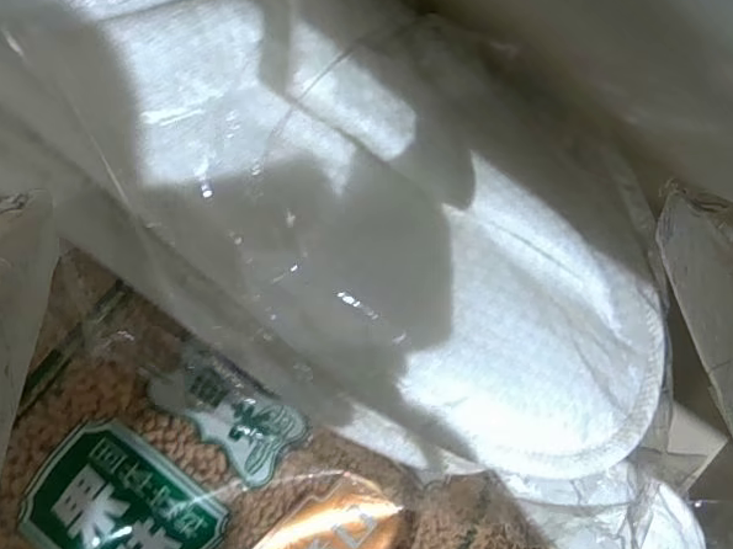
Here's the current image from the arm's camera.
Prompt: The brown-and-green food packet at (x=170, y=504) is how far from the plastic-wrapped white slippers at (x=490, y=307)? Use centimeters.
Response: 7.8

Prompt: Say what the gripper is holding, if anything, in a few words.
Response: Nothing clearly held

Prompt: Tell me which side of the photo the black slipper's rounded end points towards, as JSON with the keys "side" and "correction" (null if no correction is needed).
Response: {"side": "right", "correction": "The slipper is white, not black."}

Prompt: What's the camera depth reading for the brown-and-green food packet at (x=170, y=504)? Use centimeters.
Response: 16.0

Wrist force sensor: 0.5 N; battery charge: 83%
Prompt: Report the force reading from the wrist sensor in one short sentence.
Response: The wrist force sensor reads 0.5 N.

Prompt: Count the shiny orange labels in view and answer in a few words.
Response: One orange label

